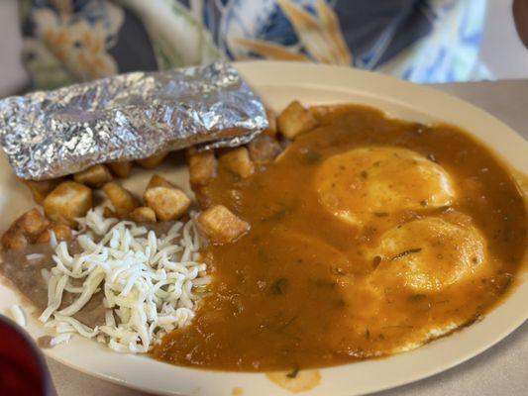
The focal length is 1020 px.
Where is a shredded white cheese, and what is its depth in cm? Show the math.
Pixel: (127, 282)
Endpoints: (48, 296), (204, 268)
Apparent span = √((204 − 48)² + (296 − 268)²) = 158 px
True span ≈ 7.3 cm
Distance = focal length × true span / apparent span = 1020 × 7.3 / 158 = 47.1 cm
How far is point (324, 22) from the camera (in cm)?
66.8
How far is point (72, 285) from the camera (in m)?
0.470
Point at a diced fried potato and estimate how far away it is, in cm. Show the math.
Pixel: (222, 225)
Endpoints: (198, 218), (247, 232)
Apparent span = √((247 − 198)² + (232 − 218)²) = 51 px
True span ≈ 2.5 cm
Distance = focal length × true span / apparent span = 1020 × 2.5 / 51 = 50.0 cm
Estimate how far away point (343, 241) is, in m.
0.493
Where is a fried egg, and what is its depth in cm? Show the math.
Pixel: (380, 183)
Endpoints: (315, 185), (451, 181)
Apparent span = √((451 − 315)² + (185 − 181)²) = 136 px
True span ≈ 6.8 cm
Distance = focal length × true span / apparent span = 1020 × 6.8 / 136 = 51.0 cm
